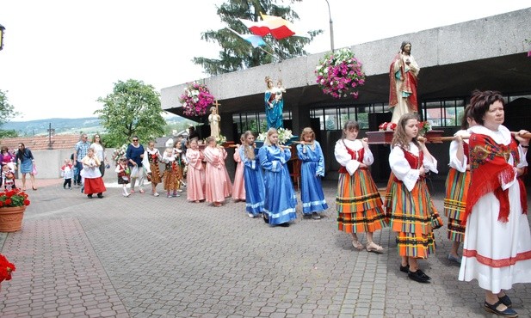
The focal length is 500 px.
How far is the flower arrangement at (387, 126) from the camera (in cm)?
983.6
